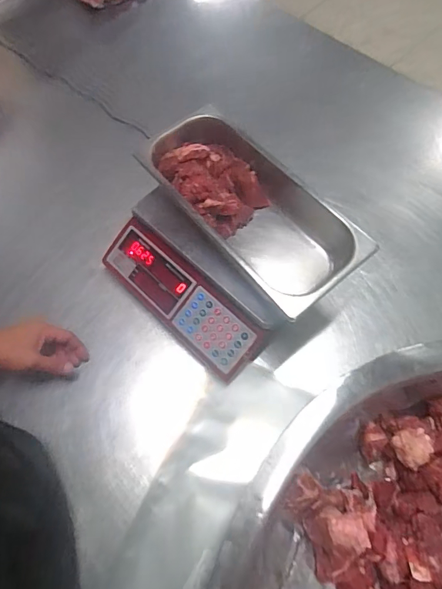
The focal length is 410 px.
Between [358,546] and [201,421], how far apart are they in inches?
9.46

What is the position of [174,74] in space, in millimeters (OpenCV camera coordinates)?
(-116, -555, 963)

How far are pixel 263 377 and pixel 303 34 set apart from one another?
0.833m

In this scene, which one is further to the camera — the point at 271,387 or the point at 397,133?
the point at 397,133

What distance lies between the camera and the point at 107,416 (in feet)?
2.161

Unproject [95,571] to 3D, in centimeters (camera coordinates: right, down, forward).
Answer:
(-16.8, 35.8, 58.2)

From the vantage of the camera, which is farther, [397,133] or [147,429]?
[397,133]

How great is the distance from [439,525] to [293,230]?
413 mm

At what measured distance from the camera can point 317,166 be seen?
0.883 meters

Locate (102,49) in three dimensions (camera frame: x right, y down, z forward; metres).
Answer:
(-0.318, -0.658, 0.999)

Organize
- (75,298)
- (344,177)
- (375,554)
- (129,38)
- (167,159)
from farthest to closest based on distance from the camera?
(129,38) > (344,177) > (75,298) > (167,159) > (375,554)

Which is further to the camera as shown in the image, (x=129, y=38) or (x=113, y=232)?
(x=129, y=38)

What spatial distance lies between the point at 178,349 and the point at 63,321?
8.22 inches

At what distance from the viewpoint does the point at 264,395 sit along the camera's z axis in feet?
2.134

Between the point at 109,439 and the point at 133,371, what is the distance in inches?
4.11

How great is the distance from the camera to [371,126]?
90.1 cm

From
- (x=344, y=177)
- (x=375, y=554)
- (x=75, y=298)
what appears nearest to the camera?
(x=375, y=554)

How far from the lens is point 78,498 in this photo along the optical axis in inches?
24.36

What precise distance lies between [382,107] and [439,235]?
1.019ft

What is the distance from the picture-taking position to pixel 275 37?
3.117 ft

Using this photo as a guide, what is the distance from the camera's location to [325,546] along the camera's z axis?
548 mm

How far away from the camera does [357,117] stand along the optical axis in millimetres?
914

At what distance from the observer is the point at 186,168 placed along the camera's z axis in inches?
25.31
